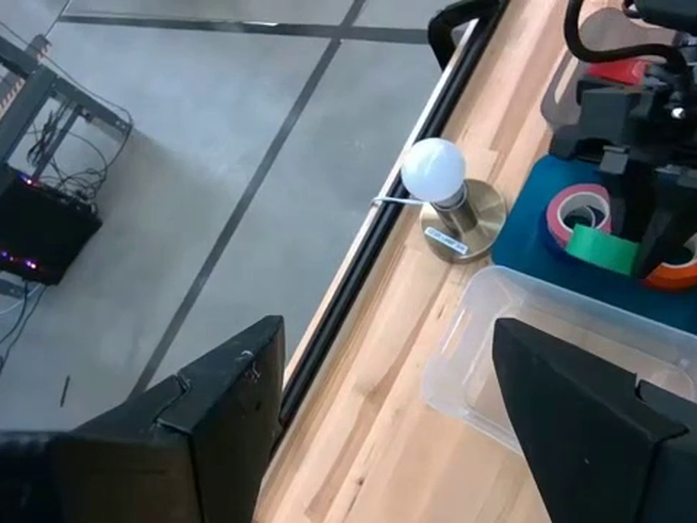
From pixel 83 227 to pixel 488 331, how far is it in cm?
277.3

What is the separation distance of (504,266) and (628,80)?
22.2cm

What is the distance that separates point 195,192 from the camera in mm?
2393

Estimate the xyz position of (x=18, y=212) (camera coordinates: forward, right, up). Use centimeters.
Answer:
(243.1, -172.2, 25.4)

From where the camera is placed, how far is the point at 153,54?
10.431ft

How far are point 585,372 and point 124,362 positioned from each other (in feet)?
7.904

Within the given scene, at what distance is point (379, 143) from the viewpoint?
6.110 feet

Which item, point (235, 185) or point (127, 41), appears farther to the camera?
point (127, 41)

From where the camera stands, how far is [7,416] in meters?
2.472

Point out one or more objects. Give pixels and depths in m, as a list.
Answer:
- pink roll (577, 207): 0.441 m
- orange roll (690, 259): 0.384 m

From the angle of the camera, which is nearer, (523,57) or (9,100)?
(523,57)

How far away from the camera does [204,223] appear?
2263mm

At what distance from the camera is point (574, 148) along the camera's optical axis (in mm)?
383

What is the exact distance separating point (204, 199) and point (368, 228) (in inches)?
75.24

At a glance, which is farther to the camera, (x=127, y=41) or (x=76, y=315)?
(x=127, y=41)

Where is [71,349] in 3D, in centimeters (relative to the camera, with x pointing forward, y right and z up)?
(242.2, -143.6, -45.6)

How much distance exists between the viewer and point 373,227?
1.951ft

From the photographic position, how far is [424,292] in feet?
1.767
